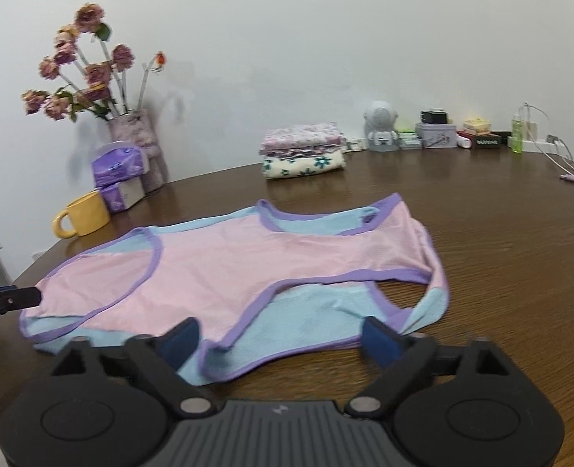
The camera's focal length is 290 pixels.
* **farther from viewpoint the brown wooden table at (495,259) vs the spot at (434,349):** the brown wooden table at (495,259)
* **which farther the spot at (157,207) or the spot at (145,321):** the spot at (157,207)
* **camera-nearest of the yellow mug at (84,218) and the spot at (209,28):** the yellow mug at (84,218)
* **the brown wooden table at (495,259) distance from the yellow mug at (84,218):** 727 mm
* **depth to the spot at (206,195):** 599 mm
